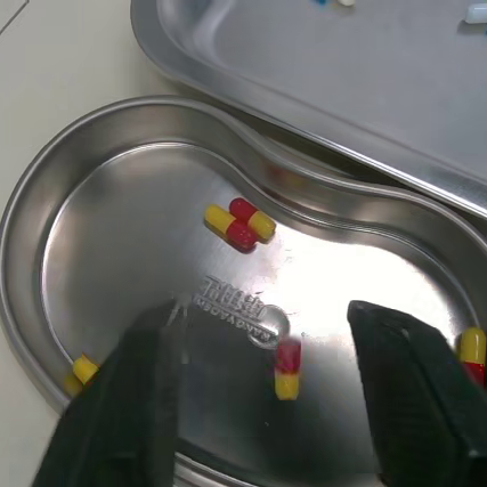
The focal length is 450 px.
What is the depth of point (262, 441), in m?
0.14
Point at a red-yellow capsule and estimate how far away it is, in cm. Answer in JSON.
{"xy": [229, 227], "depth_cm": 16.9}
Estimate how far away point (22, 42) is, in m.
0.22
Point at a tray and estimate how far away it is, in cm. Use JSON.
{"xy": [105, 237], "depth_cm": 17.4}
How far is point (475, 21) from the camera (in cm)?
18.8
